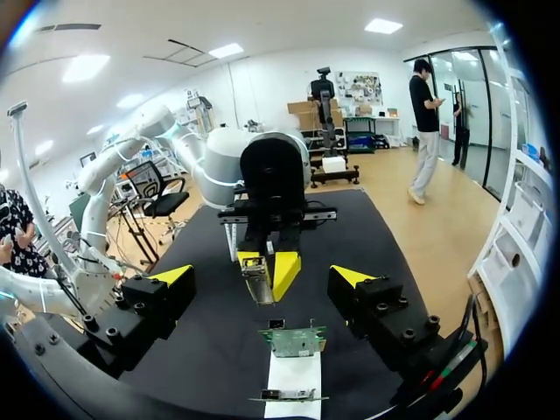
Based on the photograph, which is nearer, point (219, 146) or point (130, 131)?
point (219, 146)

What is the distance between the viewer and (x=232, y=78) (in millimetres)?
3327

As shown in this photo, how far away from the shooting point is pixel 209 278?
410 mm

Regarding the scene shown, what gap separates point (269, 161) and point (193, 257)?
1.367 feet

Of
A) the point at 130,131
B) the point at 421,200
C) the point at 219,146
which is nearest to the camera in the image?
the point at 219,146

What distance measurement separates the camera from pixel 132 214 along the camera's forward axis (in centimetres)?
127.9

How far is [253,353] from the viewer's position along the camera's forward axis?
0.772 ft

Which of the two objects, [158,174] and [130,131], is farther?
[158,174]

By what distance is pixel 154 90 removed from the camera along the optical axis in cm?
346.7

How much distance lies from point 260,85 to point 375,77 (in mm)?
2635

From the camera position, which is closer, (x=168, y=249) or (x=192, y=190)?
(x=168, y=249)

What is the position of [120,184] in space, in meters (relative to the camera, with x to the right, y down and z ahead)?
(-3.009, -0.401, 2.867)

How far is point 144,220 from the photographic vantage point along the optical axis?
101.44 inches

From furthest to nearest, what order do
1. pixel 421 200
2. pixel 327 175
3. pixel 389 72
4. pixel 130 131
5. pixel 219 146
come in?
pixel 389 72, pixel 327 175, pixel 421 200, pixel 130 131, pixel 219 146

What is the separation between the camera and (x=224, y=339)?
26.4 centimetres

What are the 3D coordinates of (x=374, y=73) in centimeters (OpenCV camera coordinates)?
(236.8, -292.4, 283.4)

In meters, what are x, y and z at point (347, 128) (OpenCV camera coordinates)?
(1.683, -1.598, 3.409)

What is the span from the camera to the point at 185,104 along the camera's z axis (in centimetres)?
371.3

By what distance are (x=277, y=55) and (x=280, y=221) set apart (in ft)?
13.847

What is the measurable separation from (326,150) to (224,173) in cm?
221.6

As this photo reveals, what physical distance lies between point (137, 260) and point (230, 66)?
4.026m

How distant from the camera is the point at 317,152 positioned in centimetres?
312.6

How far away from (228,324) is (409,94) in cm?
519.9
